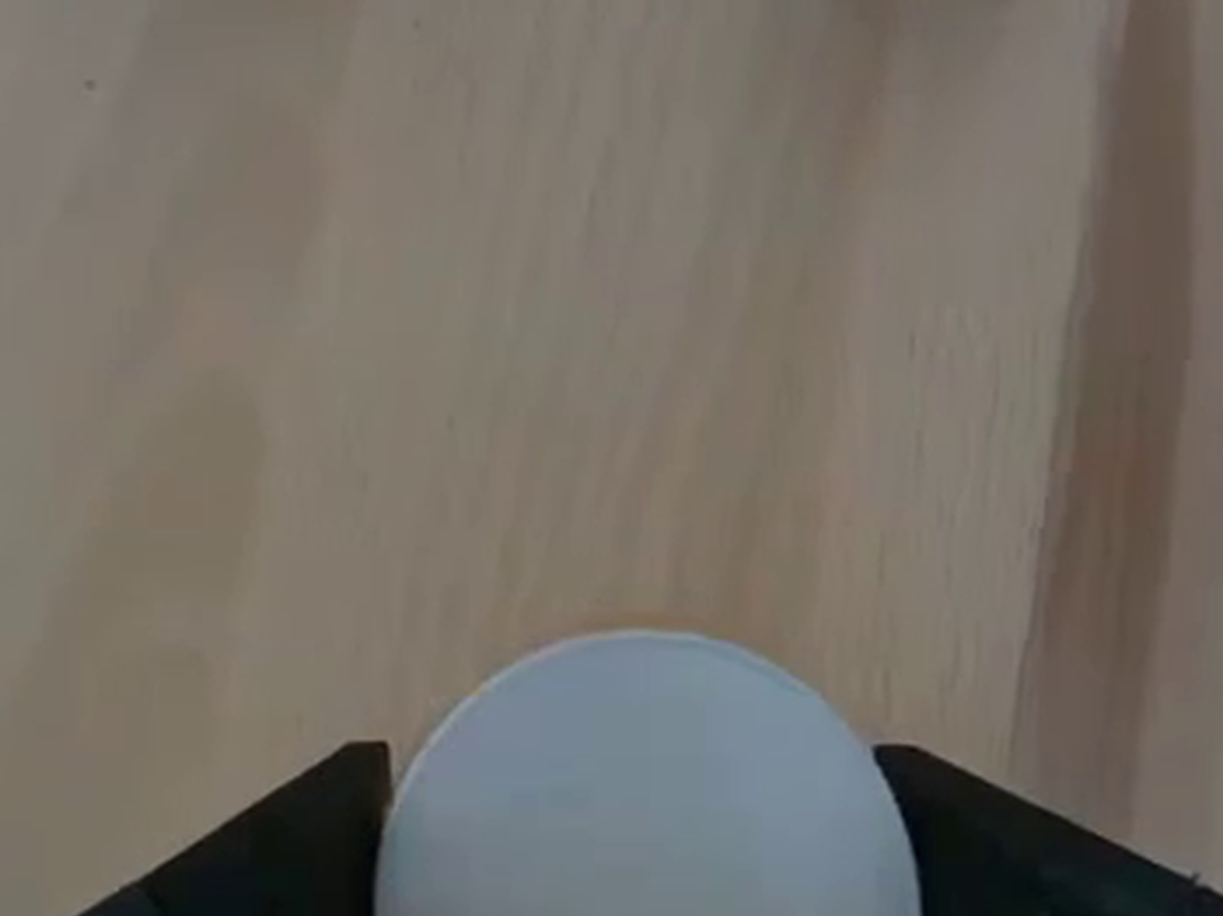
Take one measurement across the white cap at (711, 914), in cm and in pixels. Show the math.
Real size ~ 4.2 cm
Edges: (379, 914), (917, 914)
Apparent size = 917 - 379 = 538 px
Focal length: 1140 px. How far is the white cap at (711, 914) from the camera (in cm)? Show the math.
Distance = focal length * real size / apparent size = 1140 * 4.2 / 538 = 8.9 cm
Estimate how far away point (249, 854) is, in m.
0.079
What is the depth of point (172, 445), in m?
0.173
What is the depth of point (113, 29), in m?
0.181
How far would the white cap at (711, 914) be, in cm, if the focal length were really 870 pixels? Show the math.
Distance = focal length * real size / apparent size = 870 * 4.2 / 538 = 6.8 cm
